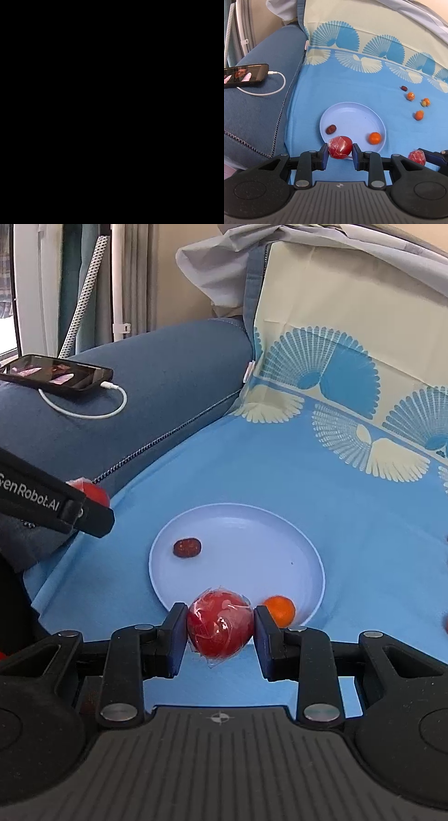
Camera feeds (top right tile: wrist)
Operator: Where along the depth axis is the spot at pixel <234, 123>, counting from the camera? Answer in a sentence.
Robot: Along the camera's viewing axis, the spot at pixel <234, 123> is 7.3 inches out.
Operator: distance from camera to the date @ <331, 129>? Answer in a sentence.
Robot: As far as I can tell, the date @ <331, 129> is 14.2 inches from the camera.
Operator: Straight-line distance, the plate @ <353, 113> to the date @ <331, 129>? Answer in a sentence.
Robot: distance from the plate @ <353, 113> to the date @ <331, 129> is roughly 4.1 inches
